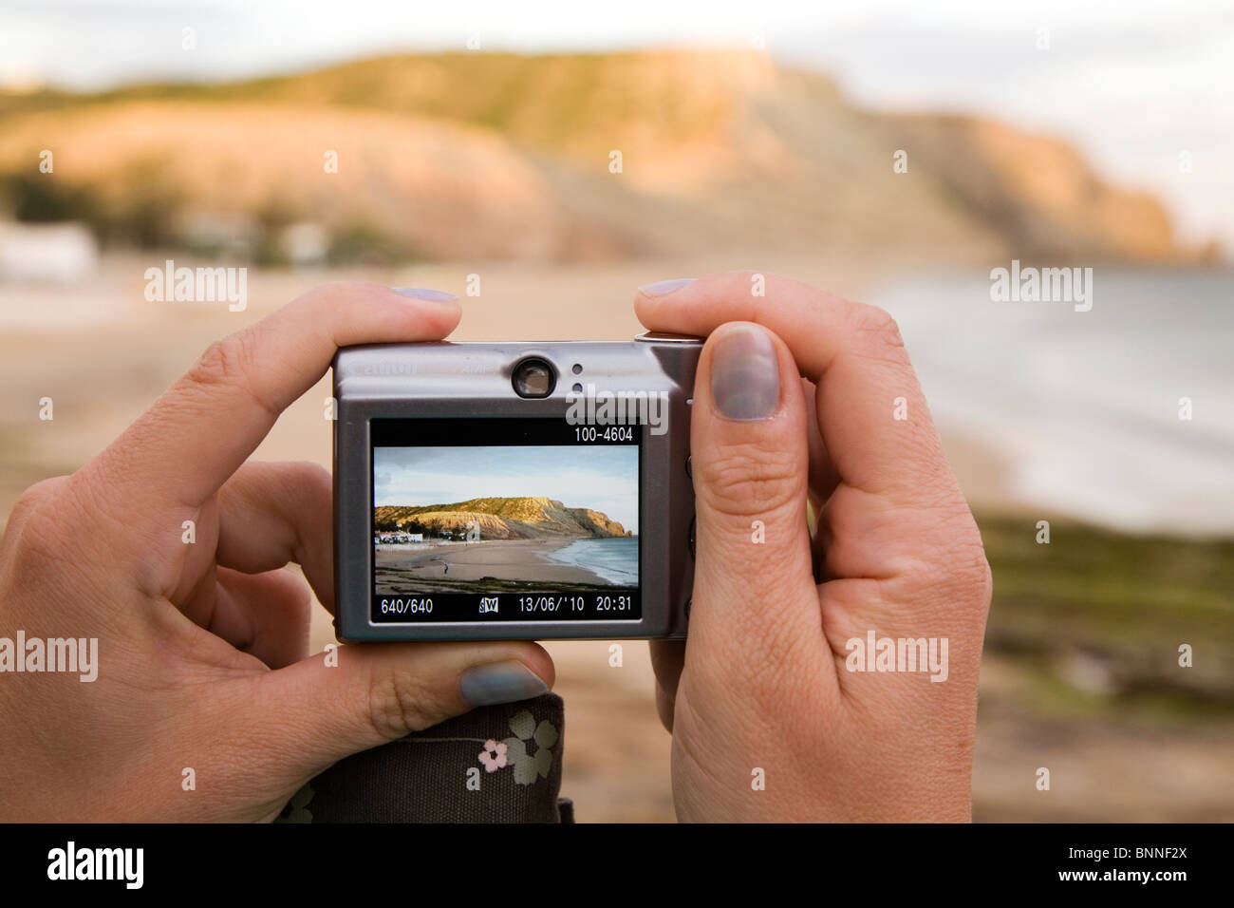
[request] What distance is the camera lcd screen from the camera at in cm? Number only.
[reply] 32.4
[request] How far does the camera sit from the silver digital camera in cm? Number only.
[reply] 32.3
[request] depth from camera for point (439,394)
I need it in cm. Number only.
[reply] 32.7
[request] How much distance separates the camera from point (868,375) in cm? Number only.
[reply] 34.1
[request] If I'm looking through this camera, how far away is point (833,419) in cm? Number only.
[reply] 34.4
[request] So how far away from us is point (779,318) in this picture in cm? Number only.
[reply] 34.2
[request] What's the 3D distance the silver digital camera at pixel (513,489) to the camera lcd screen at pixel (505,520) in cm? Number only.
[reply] 0.6
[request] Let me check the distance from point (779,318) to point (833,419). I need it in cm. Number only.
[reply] 2.3
